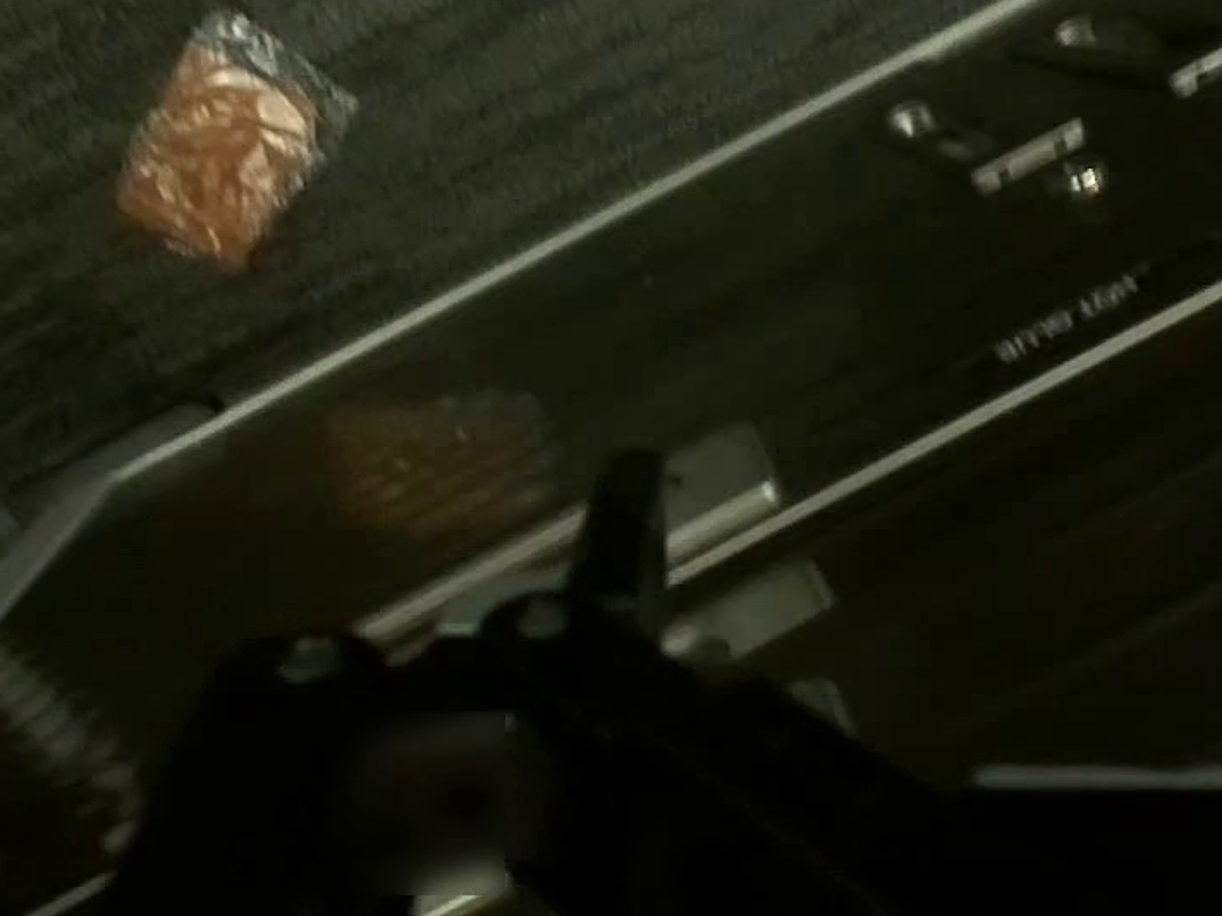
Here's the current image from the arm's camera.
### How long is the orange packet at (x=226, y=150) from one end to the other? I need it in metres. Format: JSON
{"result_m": 0.192}

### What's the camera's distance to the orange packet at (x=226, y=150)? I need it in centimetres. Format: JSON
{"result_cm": 101.5}

